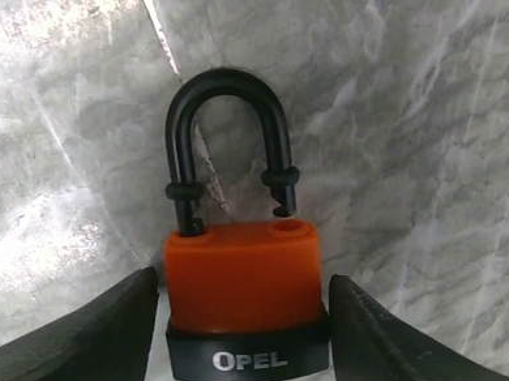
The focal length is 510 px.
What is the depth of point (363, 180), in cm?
14.9
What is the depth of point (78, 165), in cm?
13.9
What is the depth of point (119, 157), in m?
0.139
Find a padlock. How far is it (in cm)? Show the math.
Location: (248, 324)
Edges: (179, 228), (310, 223)
Size in the image = √((310 − 179)² + (228 − 223)²) = 131 px
Actual size ≈ 3.6 cm
Depth = focal length × actual size ÷ size in the image = 510 × 3.6 ÷ 131 = 14.0 cm
